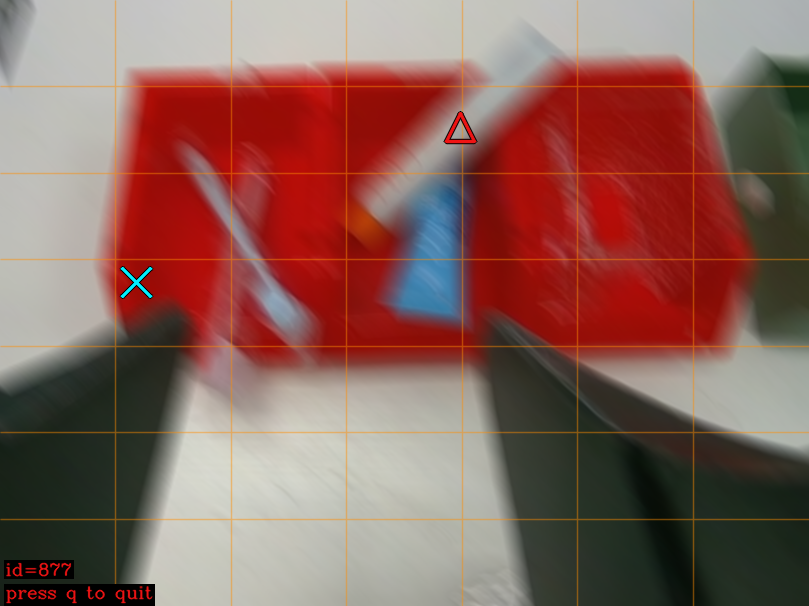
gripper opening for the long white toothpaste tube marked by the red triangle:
32 millimeters
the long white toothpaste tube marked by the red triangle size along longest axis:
170 millimeters
